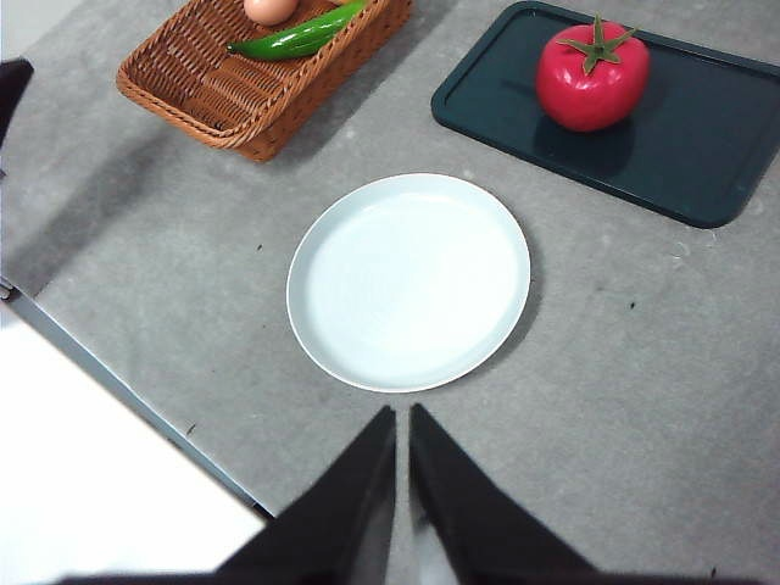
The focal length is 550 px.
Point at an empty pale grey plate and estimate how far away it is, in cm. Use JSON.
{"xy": [408, 280], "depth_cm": 42.2}
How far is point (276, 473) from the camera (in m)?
0.38
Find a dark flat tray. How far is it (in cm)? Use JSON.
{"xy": [719, 135], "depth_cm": 42.4}
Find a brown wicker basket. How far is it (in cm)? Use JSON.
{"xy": [262, 73], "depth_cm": 56.4}
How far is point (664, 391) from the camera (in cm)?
35.2
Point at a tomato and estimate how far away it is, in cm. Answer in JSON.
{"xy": [594, 76], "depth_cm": 39.8}
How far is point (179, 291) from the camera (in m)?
0.47
